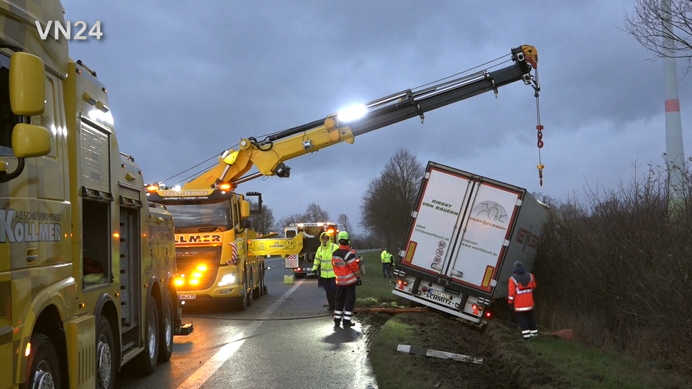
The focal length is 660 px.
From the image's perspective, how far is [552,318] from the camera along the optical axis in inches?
571

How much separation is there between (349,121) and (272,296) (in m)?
6.49

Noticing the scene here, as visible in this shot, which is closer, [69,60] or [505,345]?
[69,60]

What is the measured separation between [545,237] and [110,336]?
12364 millimetres

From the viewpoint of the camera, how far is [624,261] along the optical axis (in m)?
12.4

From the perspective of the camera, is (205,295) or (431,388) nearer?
(431,388)

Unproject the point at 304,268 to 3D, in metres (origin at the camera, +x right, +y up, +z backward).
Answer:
(-1.91, -3.37, -30.11)

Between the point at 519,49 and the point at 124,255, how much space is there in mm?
11832

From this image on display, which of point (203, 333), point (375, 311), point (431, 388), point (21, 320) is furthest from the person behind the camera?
point (375, 311)

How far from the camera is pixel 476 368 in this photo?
9164 mm

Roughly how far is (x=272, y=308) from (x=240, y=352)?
6766 millimetres

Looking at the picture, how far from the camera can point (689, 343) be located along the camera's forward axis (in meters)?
9.17

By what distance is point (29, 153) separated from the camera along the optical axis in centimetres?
386

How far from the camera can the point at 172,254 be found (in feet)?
33.9

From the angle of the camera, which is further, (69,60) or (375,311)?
(375,311)

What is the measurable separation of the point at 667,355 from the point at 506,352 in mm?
2405

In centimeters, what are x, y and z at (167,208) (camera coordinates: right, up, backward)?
(-423, -34, -1571)

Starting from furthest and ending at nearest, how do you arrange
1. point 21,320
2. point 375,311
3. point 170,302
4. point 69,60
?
point 375,311 > point 170,302 > point 69,60 > point 21,320

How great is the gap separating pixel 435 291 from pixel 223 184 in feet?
19.4

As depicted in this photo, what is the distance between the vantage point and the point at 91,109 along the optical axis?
20.5 feet

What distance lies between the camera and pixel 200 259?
15.2 m

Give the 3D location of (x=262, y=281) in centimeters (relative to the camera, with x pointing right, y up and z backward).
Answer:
(-256, -266, -2023)

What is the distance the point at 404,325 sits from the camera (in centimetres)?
1250
